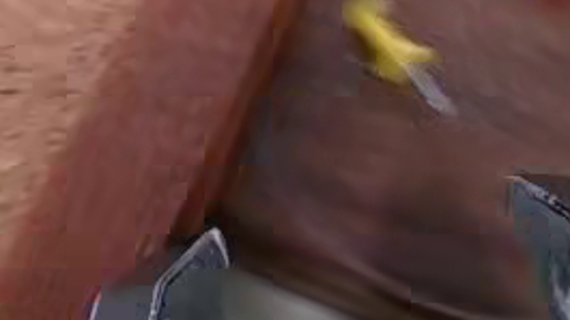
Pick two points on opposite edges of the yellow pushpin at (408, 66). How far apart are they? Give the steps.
True size ≈ 2.6 cm
Edges: (347, 0), (452, 114)
Apparent size = √((452 − 347)² + (114 − 0)²) = 155 px
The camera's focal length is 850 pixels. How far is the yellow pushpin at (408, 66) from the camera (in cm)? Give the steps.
Depth = focal length × true size / apparent size = 850 × 2.6 / 155 = 14.3 cm
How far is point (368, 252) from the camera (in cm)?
12.6
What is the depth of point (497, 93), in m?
0.14
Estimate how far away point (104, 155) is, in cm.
10.7
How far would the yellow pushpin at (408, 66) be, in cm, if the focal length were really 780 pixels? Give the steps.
Depth = focal length × true size / apparent size = 780 × 2.6 / 155 = 13.1 cm
